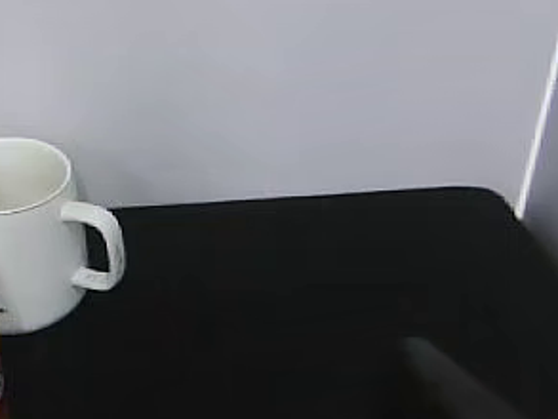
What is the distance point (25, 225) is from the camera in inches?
18.87

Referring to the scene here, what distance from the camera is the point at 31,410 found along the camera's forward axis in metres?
0.458

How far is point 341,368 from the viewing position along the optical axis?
1.605 ft

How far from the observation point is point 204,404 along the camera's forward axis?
465 millimetres

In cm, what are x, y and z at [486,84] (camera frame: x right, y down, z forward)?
(13.2, -8.0, 62.8)

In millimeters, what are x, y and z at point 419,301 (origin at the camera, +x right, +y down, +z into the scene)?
(77, 51, 531)

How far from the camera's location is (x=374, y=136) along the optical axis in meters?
0.637

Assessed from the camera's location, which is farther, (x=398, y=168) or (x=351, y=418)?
(x=398, y=168)

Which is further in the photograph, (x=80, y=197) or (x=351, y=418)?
(x=80, y=197)

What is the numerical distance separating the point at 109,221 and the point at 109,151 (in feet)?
0.450

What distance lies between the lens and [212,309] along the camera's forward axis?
520 millimetres

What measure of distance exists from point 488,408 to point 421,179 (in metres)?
0.570

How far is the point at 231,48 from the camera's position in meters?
0.588

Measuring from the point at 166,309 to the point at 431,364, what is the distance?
42.0cm

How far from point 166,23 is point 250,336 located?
7.94 inches

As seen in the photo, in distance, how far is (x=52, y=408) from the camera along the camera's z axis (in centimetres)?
45.8

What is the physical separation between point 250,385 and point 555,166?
0.896ft

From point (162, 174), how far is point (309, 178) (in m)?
0.101

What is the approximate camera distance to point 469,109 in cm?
63.6

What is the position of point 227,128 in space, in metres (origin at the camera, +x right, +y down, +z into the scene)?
(-0.034, -0.054, 0.619)
